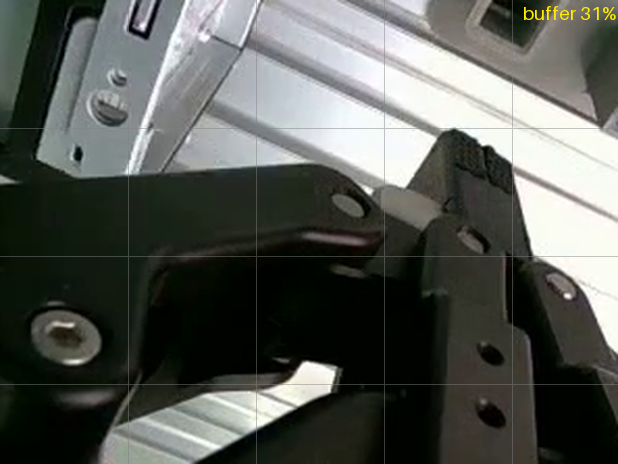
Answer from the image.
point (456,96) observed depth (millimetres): 371
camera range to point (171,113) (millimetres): 302
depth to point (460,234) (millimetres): 123
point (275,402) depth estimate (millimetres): 494
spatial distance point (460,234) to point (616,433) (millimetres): 42
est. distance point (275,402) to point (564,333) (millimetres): 396
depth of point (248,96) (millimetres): 389
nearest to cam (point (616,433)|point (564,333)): point (616,433)
